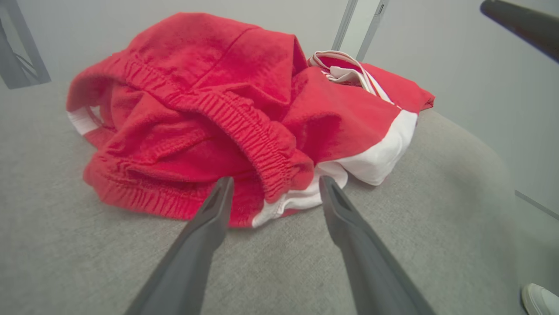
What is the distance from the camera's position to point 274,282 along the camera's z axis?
0.395 ft

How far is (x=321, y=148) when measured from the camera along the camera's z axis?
14.6 cm

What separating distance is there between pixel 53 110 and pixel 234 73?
0.158 meters

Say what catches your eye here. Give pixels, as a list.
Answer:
- shoe (539, 297)

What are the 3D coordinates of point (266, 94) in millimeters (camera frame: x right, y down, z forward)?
(-8, -47, 136)

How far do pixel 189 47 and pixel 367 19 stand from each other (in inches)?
39.69

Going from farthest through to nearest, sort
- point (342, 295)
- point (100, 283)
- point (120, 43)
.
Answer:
point (120, 43), point (342, 295), point (100, 283)

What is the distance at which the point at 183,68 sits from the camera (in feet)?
0.429

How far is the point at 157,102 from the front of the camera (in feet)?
0.399

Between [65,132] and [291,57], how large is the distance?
0.174 metres

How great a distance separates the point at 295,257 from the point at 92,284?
0.340ft

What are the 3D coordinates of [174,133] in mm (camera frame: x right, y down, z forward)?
(-58, -19, 118)

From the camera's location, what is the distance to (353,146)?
0.142m

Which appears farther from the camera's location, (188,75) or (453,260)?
(453,260)

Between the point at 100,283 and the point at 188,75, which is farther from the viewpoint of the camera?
the point at 188,75

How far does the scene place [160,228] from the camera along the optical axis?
120 millimetres

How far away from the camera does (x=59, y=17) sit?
0.359m

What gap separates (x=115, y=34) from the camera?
1.429ft
